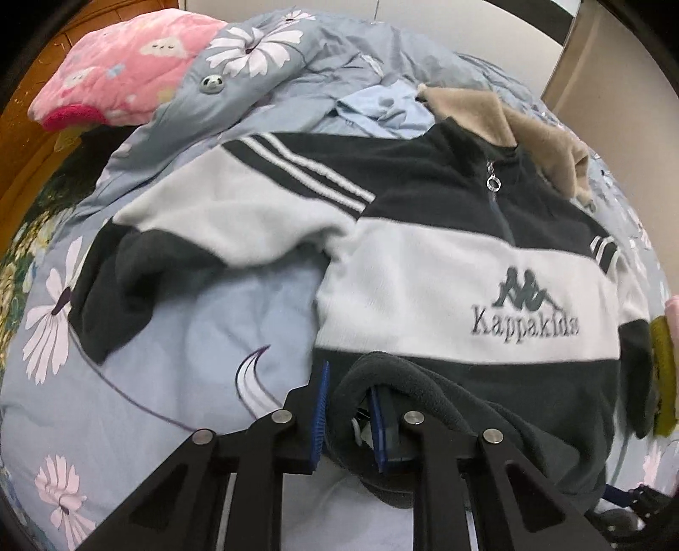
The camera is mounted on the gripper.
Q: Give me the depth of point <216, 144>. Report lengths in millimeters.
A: 247
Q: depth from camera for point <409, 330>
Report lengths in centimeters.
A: 19.2
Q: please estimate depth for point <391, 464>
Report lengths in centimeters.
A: 6.1
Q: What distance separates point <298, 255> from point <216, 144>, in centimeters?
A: 18.6
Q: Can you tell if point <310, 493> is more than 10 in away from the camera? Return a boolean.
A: False
